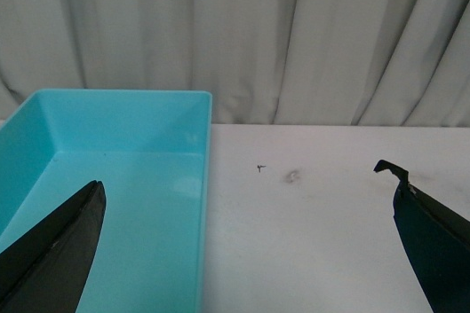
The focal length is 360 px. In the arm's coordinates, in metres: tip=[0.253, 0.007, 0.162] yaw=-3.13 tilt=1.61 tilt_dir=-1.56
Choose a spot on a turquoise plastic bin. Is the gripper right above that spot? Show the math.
Turquoise plastic bin: pixel (138, 141)
Spot straight below the gripper: below the picture
Error right in the picture ≈ -0.107 m
Error up in the picture ≈ 0.352 m
Picture right, in the arm's axes = (cos(yaw), sin(yaw)) = (cos(-3.13), sin(-3.13)) = (-1.000, -0.012)
Picture up, in the arm's axes = (-sin(yaw), cos(yaw)) = (0.012, -1.000)
Move = error right × picture right + error up × picture up = -0.107 × (-1.000, -0.012) + 0.352 × (0.012, -1.000) = (0.111, -0.351) m
Target = tip + move = (0.253, 0.007) + (0.111, -0.351) = (0.364, -0.344) m
Distance to move = √(0.111² + (-0.351)²) = 0.368 m
Lined up (within 0.02 m)? 0.368 ≥ 0.02, so no
